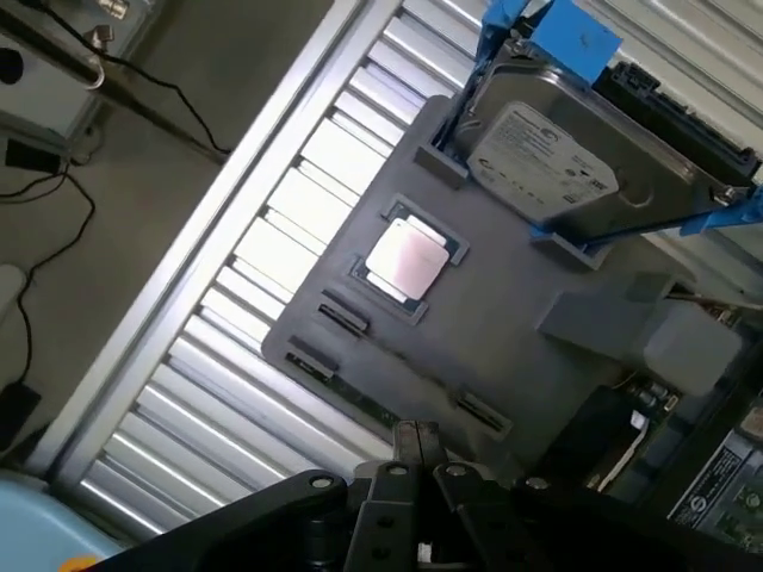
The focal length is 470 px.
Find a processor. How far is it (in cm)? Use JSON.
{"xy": [407, 256], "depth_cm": 29.3}
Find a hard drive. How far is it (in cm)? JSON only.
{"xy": [544, 150], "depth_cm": 20.6}
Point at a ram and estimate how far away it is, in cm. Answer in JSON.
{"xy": [353, 391], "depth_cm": 30.2}
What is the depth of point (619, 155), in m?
0.175
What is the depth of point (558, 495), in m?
0.096
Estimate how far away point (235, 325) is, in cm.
31.8
